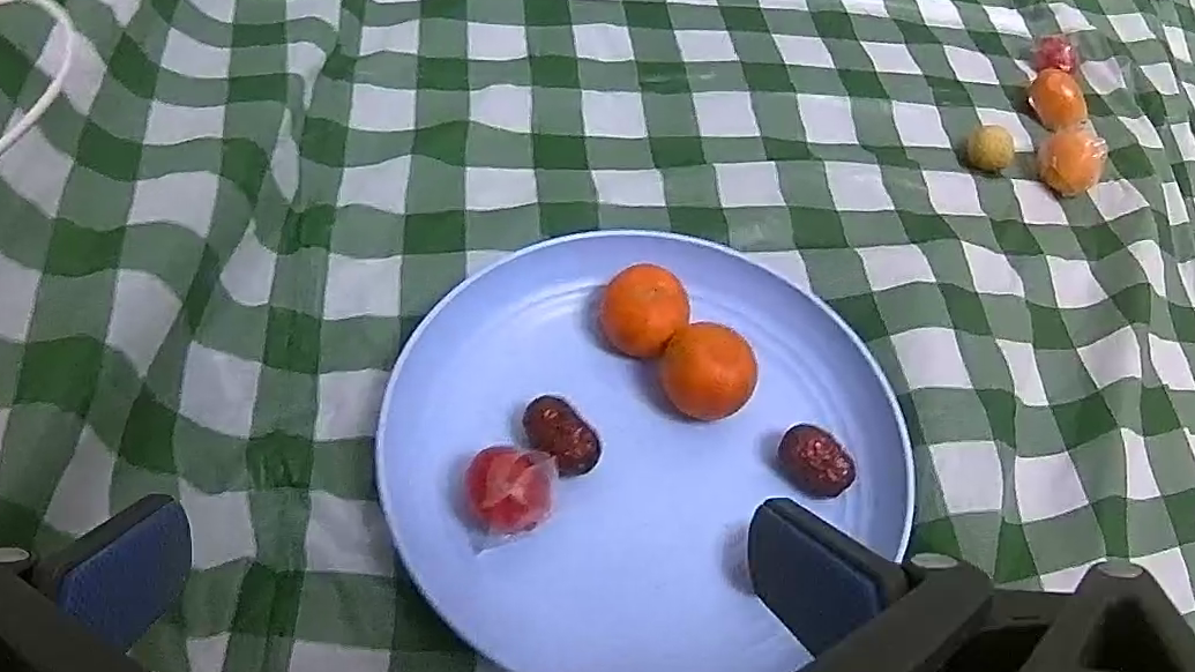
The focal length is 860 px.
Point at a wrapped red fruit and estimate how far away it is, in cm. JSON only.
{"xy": [507, 491], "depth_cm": 28.3}
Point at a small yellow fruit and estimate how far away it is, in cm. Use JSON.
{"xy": [992, 150], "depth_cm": 41.3}
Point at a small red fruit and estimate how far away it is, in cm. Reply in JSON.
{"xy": [1055, 54], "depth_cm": 45.6}
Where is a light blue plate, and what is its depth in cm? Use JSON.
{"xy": [617, 624], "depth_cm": 27.9}
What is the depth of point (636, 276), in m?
0.341
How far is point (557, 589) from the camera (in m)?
0.288
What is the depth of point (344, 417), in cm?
33.1
